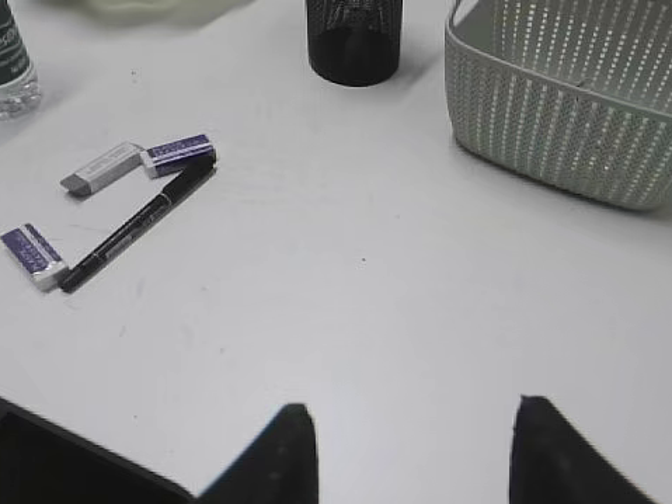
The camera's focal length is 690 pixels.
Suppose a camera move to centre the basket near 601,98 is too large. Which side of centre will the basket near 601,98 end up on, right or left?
Left.

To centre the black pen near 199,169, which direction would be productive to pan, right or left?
Left.

